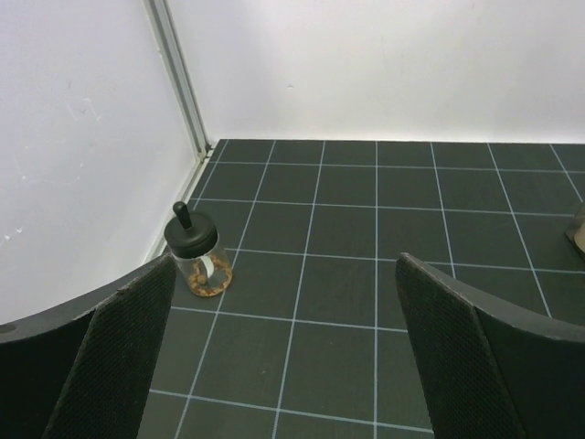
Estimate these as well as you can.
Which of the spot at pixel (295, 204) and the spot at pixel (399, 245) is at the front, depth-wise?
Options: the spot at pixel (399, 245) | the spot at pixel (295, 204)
the spot at pixel (399, 245)
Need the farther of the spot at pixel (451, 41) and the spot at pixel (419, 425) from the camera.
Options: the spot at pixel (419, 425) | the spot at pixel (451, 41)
the spot at pixel (451, 41)
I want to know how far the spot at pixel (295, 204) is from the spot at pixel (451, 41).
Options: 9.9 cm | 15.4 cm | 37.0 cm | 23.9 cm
37.0 cm
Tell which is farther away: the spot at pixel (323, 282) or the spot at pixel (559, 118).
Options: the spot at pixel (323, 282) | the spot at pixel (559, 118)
the spot at pixel (559, 118)
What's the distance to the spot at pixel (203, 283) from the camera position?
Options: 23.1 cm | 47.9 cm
47.9 cm
